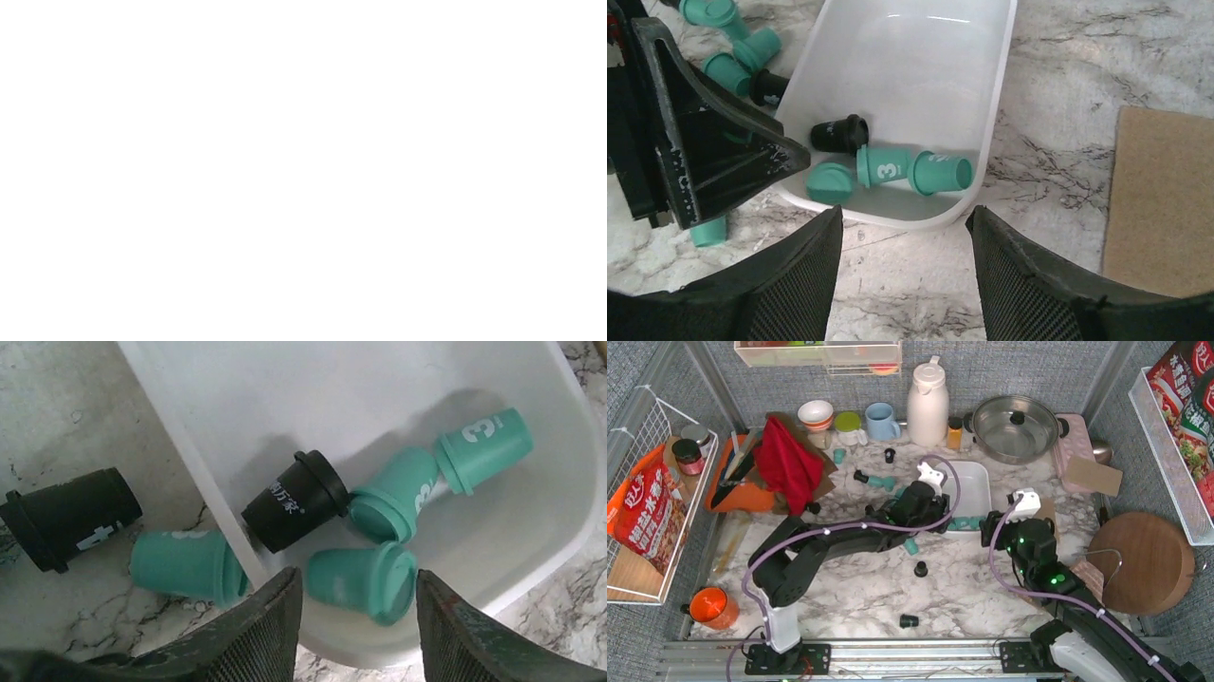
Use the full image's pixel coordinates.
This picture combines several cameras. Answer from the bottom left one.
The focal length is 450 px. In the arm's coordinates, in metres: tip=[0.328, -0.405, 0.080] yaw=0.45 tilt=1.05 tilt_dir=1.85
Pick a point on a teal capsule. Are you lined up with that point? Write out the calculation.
Teal capsule: at (361, 580)
Spot straight below the gripper: (317, 581)
Offset right in the picture: about 0.016 m
Offset up in the picture: about 0.000 m
Picture right, in the arm's axes = (cos(yaw), sin(yaw)) = (cos(0.45), sin(0.45)) = (0.900, 0.435)
Picture up, in the arm's axes = (-sin(yaw), cos(yaw)) = (-0.435, 0.900)
Move = offset right * picture right + offset up * picture up = 0.016 * (0.900, 0.435) + 0.000 * (-0.435, 0.900) = (0.014, 0.007) m
Target = tip + move = (0.328, -0.405) + (0.014, 0.007) = (0.342, -0.398) m
Distance to move = sqrt(0.014^2 + 0.007^2) = 0.016 m
Lined up (within 0.02 m)? 0.016 < 0.02, so yes
